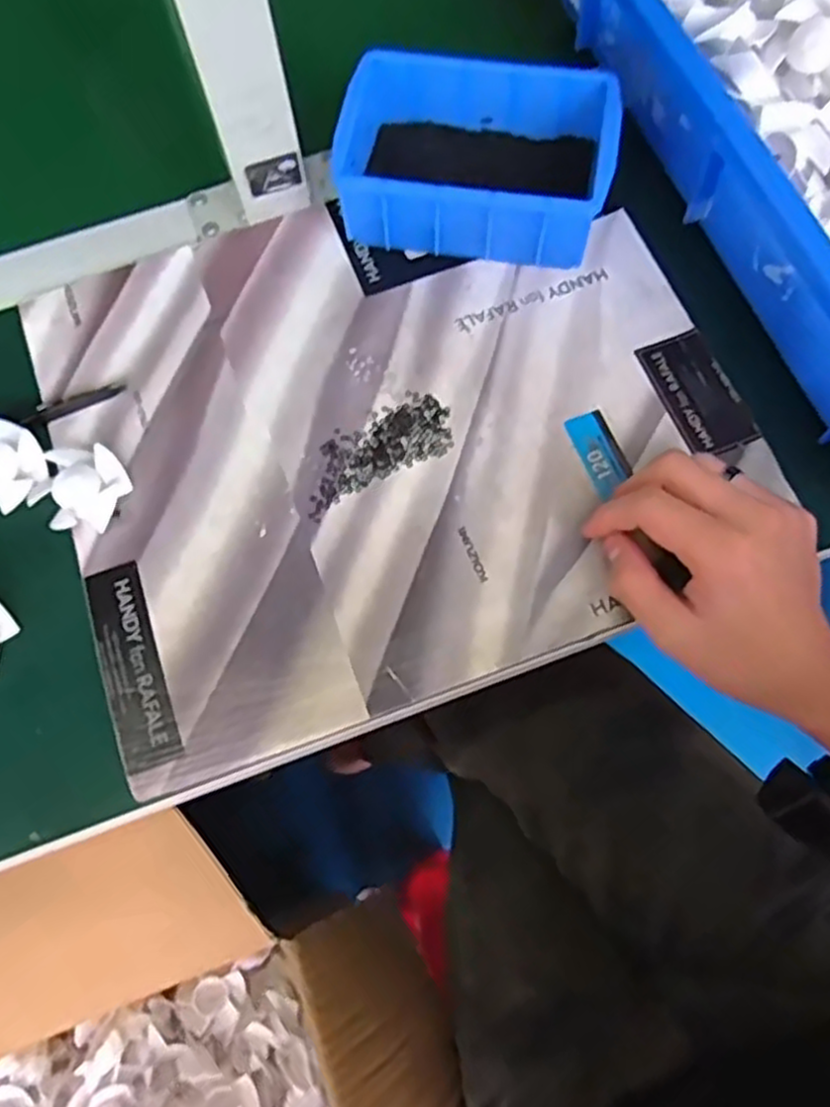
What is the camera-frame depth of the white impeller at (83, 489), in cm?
38.3
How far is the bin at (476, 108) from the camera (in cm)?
42.2
